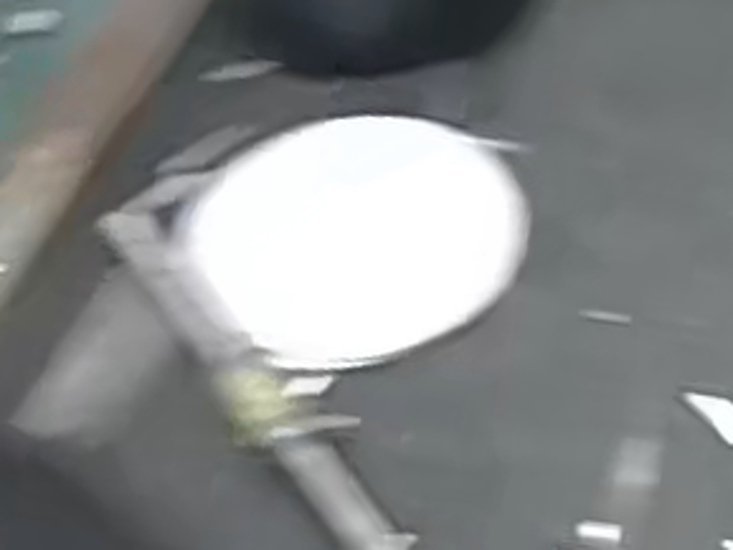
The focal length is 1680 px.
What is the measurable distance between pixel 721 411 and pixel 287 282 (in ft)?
0.57

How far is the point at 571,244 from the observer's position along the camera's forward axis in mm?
633

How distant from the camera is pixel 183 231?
666 millimetres

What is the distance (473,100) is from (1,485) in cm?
24.9

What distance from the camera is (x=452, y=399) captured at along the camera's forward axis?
60.4 centimetres

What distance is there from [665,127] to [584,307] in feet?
0.30

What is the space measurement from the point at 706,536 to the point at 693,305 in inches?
3.75

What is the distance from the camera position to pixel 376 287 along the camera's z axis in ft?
2.09

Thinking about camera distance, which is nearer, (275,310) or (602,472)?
(602,472)

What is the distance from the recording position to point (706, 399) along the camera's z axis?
22.97 inches

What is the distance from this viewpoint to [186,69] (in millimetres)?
725

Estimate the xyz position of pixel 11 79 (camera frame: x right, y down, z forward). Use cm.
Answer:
(-15.6, -8.7, 77.4)

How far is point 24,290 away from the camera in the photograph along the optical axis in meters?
0.68

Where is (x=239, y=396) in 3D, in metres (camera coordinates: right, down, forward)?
(-0.044, 0.042, 0.596)

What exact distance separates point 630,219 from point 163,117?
20.4cm

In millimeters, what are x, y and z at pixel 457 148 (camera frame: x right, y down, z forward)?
(37, -52, 683)

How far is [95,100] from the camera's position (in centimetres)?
72.4

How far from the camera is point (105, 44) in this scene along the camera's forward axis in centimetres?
74.7

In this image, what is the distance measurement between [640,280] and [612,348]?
0.03m
